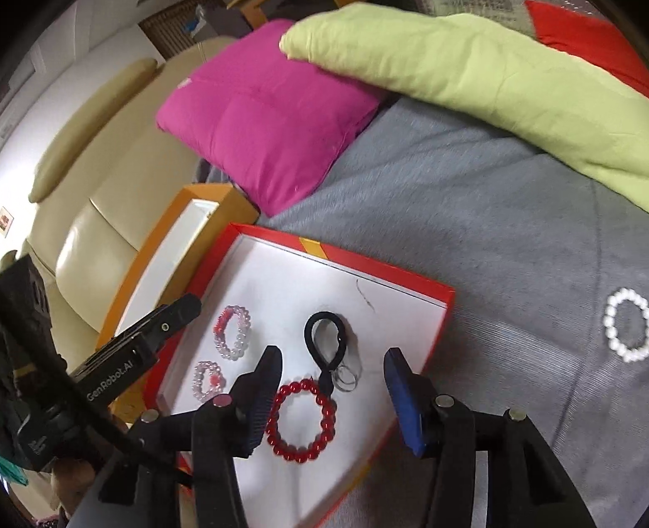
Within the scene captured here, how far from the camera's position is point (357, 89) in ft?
0.954

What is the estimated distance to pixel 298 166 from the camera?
0.299m

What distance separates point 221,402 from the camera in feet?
0.234

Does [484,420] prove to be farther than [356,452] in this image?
No

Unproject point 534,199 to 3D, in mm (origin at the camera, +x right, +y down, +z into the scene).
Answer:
(195, -66, 175)

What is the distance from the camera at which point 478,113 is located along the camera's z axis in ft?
0.682

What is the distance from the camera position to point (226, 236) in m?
0.296

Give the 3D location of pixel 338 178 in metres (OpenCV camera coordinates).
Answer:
(0.016, -0.102, 0.294)

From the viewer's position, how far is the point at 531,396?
0.106m

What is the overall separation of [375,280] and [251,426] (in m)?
0.145

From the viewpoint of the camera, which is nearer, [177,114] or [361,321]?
[361,321]

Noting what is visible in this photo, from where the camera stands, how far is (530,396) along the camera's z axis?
0.352 ft

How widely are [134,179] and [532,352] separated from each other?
0.638m

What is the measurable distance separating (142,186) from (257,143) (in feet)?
0.972

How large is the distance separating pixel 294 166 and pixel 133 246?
356mm

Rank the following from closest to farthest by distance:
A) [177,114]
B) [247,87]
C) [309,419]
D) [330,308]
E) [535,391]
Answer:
[535,391], [309,419], [330,308], [247,87], [177,114]

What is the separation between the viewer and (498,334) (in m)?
0.139

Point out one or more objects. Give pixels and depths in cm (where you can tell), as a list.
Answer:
- grey blanket [492, 224]: 18.3 cm
- white bracelet [629, 324]
